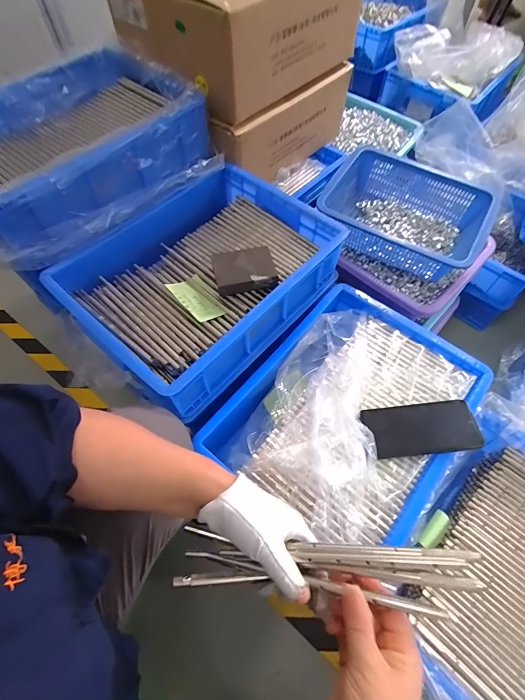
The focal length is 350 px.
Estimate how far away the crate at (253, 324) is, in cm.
59.1
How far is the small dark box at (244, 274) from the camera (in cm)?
56.2
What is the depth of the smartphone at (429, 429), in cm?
51.3
